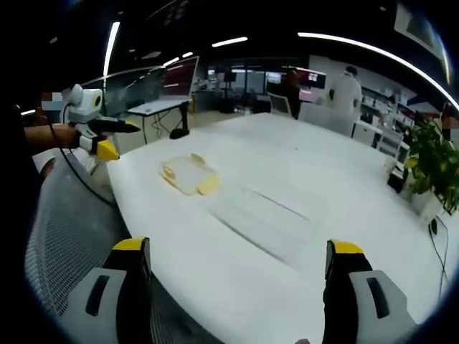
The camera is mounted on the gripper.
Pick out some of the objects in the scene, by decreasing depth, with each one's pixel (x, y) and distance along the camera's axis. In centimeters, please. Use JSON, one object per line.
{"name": "computer monitor", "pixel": [229, 77], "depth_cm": 426.0}
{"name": "computer monitor", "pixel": [310, 78], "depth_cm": 256.2}
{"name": "gray mesh chair", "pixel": [339, 122], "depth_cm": 88.6}
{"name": "computer monitor", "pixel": [178, 77], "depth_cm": 68.0}

